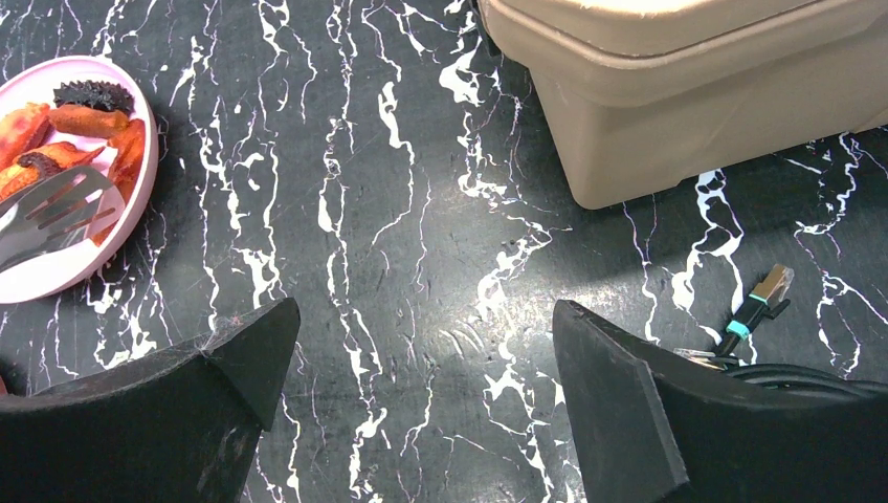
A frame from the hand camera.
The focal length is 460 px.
In this shot, which object is farther from the gripper's fingertips, the orange-red food seen at column 26, row 121 or the large tan toolbox seen at column 689, row 84? -> The orange-red food
To get to the pink plate seen at column 41, row 277, must the large tan toolbox seen at column 689, row 84 move right or left in the picture? -> Left
Relative to the photo, should the pink plate seen at column 41, row 277 be pushed down or up so it arrives at the large tan toolbox seen at column 689, row 84? -> Up
After a forward step of 0.09 m, would the gripper's fingertips sit beyond the pink plate seen at column 41, row 277? True or false? -> False
